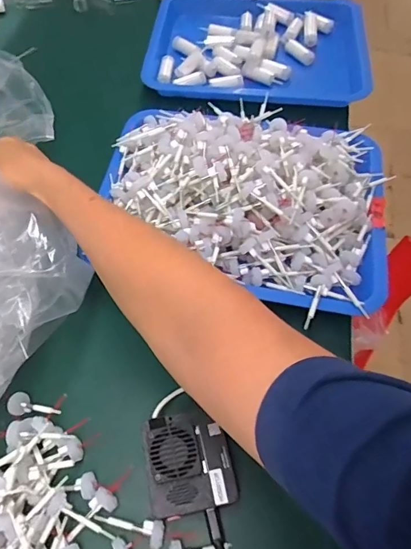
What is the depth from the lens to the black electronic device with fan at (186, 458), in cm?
36.3
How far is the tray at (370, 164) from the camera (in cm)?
47.9
